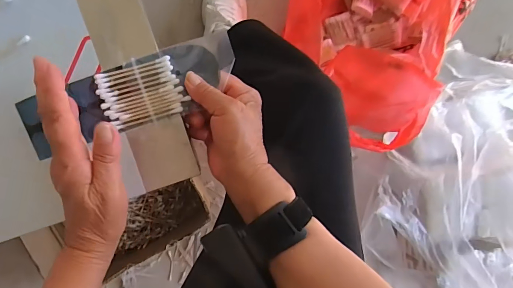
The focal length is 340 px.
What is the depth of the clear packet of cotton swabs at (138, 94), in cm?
33.1
